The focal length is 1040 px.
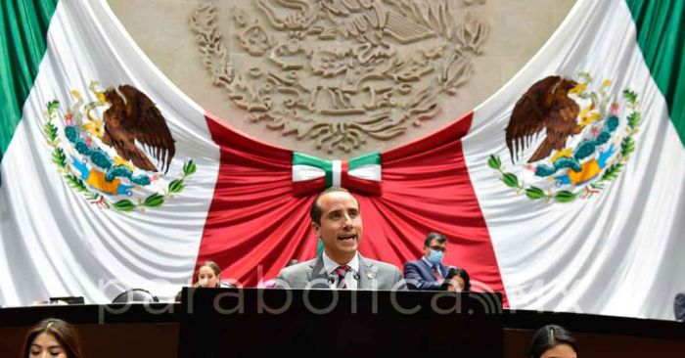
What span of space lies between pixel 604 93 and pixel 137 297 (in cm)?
408

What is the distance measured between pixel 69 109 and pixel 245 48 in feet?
4.35

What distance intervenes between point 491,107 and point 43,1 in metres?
3.20

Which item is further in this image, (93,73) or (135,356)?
(93,73)

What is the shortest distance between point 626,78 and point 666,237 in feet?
3.82

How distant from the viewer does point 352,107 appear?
7.57 meters

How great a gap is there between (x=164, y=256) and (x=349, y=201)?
3.84 m

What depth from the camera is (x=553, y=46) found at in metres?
7.36

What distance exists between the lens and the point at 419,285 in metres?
5.36

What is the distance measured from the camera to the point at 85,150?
721cm

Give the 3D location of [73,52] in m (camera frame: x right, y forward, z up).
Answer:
(-1.86, 7.22, 0.88)

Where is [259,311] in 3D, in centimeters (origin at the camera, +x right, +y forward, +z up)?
(-21, 266, -34)

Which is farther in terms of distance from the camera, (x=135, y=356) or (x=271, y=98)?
(x=271, y=98)

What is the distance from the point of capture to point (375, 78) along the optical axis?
25.0 ft

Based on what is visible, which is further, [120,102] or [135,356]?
[120,102]

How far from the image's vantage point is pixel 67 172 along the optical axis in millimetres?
7070

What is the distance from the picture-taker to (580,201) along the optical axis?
7168 mm

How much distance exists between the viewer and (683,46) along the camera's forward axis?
7.15 meters

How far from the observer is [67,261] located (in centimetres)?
689

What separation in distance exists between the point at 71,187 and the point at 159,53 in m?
1.19

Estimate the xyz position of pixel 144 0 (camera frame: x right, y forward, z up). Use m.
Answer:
(-1.45, 7.61, 1.30)
